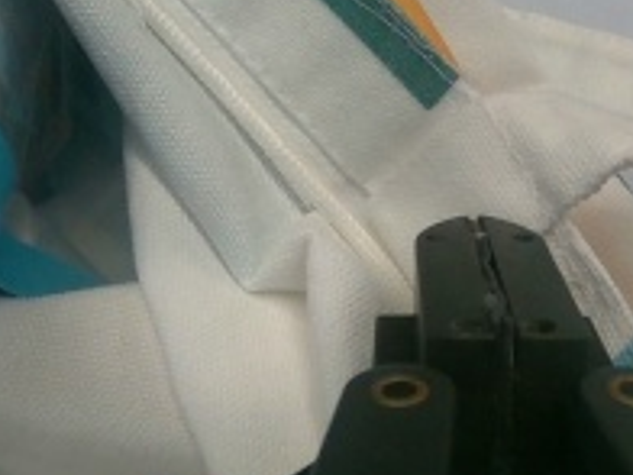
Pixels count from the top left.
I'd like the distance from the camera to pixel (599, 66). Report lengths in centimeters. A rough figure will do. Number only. 18
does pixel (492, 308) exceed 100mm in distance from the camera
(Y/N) N
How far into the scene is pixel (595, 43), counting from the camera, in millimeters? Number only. 180
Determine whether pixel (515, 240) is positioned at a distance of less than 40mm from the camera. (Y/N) N
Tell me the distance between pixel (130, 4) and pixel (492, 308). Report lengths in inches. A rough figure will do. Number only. 3
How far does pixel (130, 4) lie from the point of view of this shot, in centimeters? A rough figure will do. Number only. 12
